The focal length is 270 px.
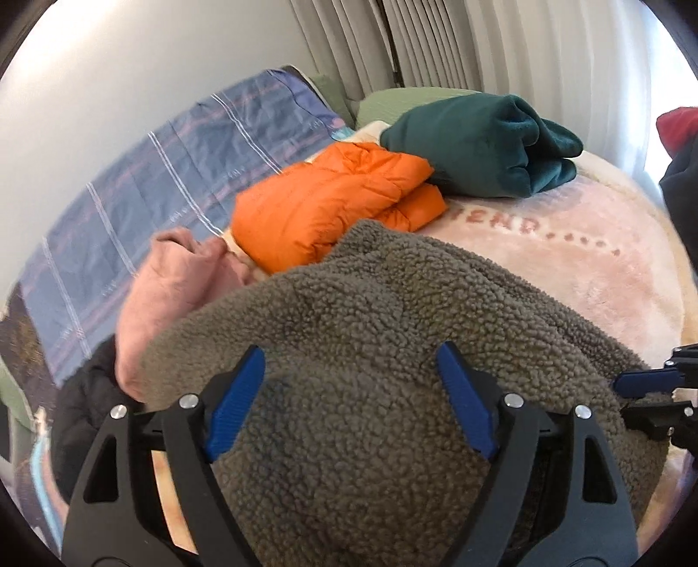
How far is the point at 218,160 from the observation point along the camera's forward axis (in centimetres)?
80.0

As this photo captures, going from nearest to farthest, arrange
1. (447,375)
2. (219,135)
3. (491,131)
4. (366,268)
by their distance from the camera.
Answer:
(447,375) < (366,268) < (491,131) < (219,135)

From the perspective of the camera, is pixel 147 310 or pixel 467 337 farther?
pixel 147 310

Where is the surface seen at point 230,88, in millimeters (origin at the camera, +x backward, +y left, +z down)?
(-811, 485, -767)

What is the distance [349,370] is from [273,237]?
21.7 centimetres

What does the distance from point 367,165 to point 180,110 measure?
39.63 inches

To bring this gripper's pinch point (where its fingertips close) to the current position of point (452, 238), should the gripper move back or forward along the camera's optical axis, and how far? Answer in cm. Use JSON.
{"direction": "forward", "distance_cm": 15.3}

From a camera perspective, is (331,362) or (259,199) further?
(259,199)

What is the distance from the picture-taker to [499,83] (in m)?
0.67

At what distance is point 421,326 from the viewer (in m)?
0.12

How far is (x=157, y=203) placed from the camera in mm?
713

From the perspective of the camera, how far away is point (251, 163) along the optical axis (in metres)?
0.84

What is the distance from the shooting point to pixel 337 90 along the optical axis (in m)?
1.09

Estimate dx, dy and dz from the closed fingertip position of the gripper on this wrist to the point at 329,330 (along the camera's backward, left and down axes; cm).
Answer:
(0.1, 1.0, -0.9)

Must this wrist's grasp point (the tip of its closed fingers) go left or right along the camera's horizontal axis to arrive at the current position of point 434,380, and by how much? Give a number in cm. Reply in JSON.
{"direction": "right", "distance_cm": 3.7}

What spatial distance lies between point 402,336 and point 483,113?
269mm

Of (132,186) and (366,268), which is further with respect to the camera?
(132,186)

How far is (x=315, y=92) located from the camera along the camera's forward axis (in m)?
0.95

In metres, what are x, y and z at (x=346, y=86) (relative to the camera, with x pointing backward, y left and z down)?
(-1.151, 0.018, -1.002)

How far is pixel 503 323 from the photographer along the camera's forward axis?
0.11 meters

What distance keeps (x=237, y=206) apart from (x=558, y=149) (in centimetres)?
53.7

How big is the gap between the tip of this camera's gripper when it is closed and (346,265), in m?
0.05

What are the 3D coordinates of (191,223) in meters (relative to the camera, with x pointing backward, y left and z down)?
(-0.753, 0.514, -0.173)

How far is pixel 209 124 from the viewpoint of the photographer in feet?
2.57

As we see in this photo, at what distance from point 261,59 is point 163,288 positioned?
1.29 meters

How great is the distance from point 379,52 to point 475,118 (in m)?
1.05

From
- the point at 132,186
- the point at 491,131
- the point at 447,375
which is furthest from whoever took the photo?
the point at 132,186
